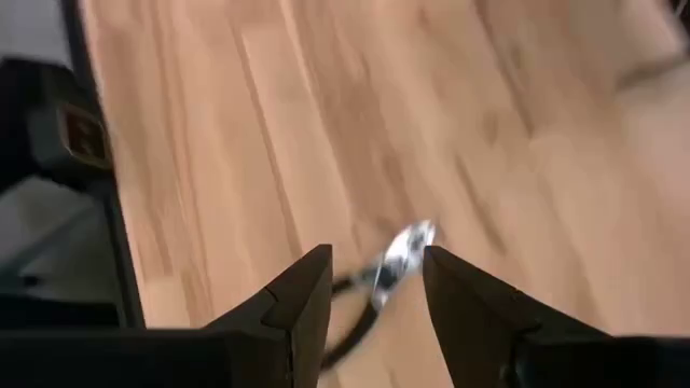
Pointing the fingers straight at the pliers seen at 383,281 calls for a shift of 1.9 cm right and 11.1 cm down.
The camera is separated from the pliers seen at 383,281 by 28.7 cm.
